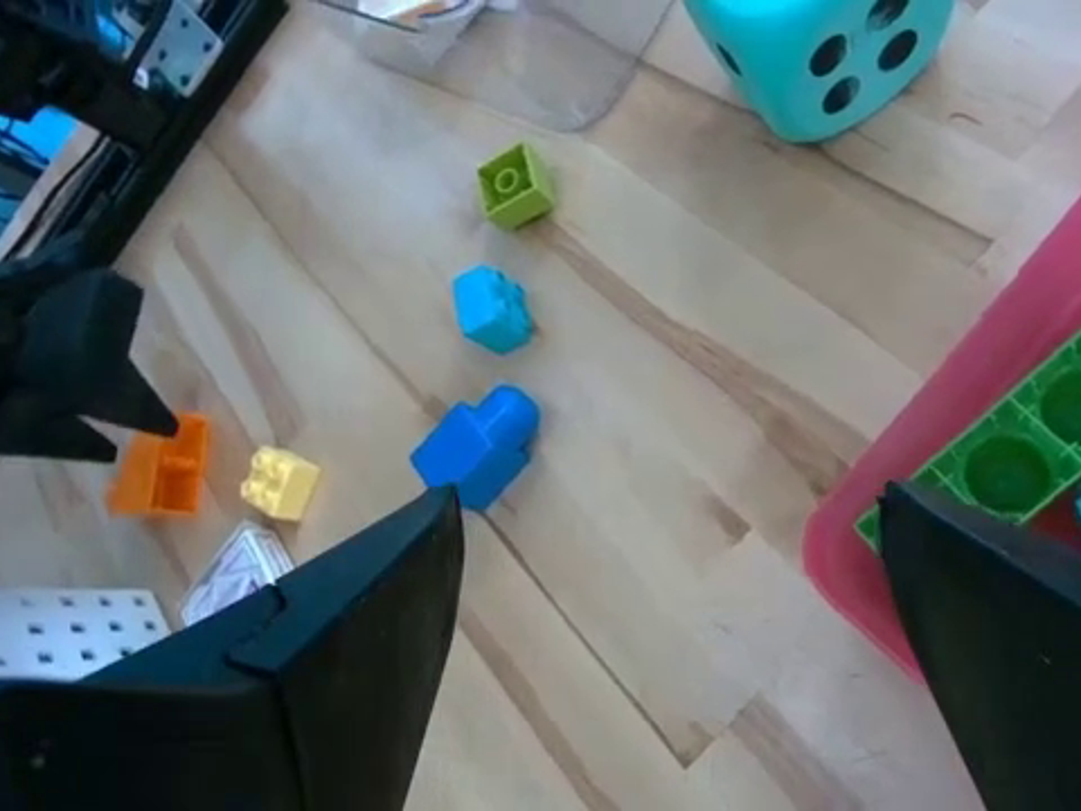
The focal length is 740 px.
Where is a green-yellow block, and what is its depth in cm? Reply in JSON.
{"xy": [519, 194], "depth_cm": 36.4}
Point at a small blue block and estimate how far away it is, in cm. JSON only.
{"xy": [474, 453], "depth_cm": 32.7}
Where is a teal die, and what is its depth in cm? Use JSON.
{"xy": [825, 57], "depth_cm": 27.1}
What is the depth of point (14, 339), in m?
0.352
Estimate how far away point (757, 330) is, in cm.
31.4
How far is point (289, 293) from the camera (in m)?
0.465
